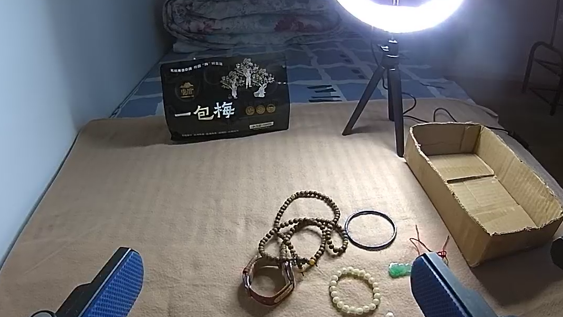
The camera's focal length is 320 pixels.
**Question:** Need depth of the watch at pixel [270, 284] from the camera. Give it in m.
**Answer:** About 0.345 meters

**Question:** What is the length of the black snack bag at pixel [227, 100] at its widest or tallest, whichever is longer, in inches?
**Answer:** About 9.3 inches

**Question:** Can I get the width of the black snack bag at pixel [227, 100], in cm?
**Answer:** About 15.5 centimeters

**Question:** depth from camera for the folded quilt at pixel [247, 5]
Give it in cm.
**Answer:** About 113.6 centimeters

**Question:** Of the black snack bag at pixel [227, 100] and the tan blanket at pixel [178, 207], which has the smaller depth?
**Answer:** The tan blanket

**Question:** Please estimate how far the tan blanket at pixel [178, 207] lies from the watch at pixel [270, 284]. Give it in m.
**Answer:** About 0.187 meters

